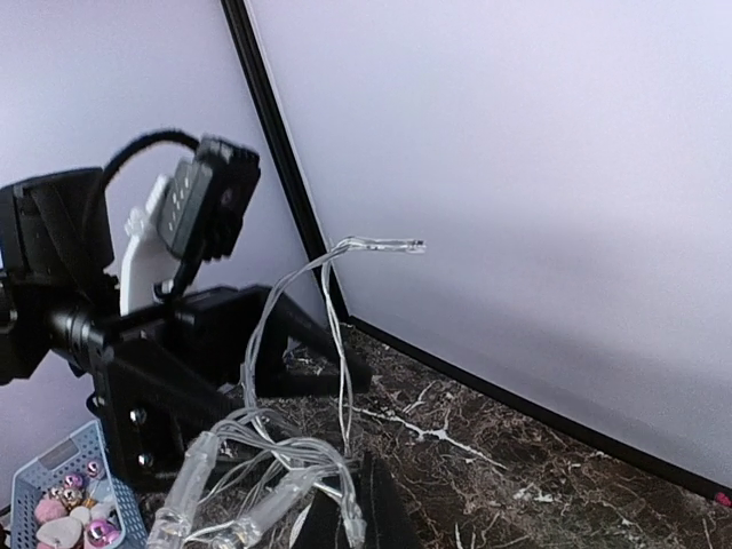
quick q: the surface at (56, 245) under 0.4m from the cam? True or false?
true

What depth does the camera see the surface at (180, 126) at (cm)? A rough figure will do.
57cm

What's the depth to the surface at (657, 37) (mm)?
185mm

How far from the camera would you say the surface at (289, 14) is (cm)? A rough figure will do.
49cm

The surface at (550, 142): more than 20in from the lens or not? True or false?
false

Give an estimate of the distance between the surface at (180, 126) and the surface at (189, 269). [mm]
513mm

